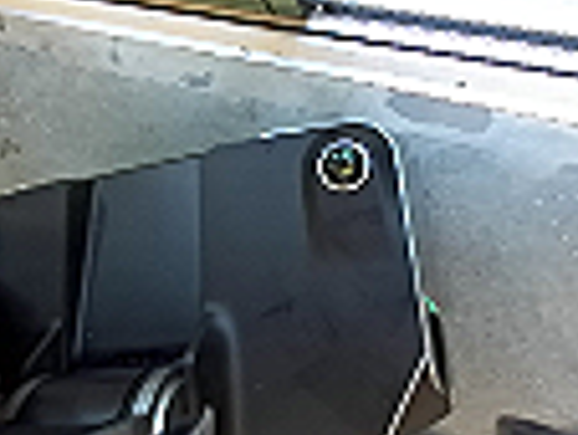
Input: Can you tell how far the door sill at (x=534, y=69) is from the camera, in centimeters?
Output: approx. 67.6cm
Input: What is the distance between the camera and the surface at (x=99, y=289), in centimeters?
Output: approx. 58.8cm
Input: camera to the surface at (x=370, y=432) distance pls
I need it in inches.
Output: approx. 17.5in
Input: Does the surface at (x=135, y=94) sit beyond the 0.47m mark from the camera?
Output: yes
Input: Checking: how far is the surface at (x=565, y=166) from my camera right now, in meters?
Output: approx. 0.677m
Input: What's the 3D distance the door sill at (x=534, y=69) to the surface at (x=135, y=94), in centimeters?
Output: approx. 71.7cm
